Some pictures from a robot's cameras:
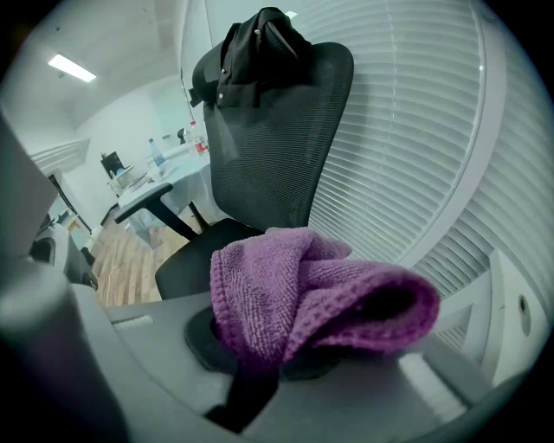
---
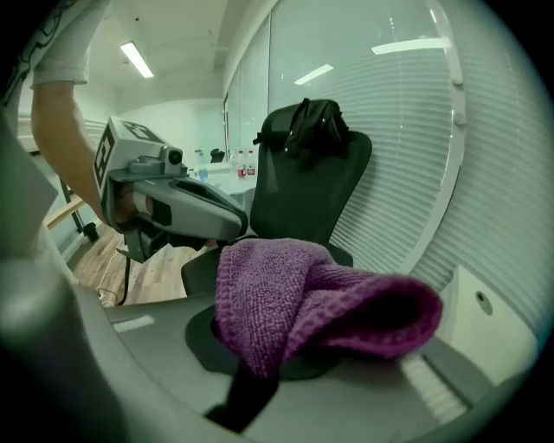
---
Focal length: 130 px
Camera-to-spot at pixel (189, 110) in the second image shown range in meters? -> about 2.590 m
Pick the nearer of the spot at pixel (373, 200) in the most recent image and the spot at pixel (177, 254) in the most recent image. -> the spot at pixel (373, 200) in the most recent image
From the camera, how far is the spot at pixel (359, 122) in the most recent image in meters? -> about 0.364 m
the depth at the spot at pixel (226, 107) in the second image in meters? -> about 2.898 m
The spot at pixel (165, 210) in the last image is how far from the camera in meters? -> about 0.091 m
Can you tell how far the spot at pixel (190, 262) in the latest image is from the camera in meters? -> about 0.547 m
